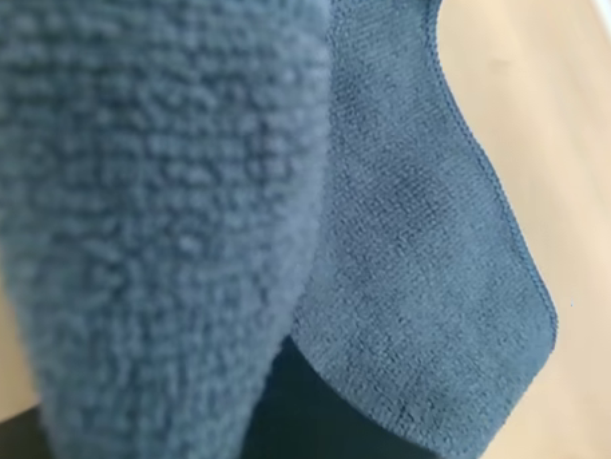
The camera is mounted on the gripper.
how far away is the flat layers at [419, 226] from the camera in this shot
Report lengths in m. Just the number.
0.182

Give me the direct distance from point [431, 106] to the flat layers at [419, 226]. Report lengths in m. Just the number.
0.047

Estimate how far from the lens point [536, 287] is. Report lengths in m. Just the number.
0.204

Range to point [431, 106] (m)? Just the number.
0.193

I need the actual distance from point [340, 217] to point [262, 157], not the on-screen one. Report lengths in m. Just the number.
0.105

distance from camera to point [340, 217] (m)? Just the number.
0.167

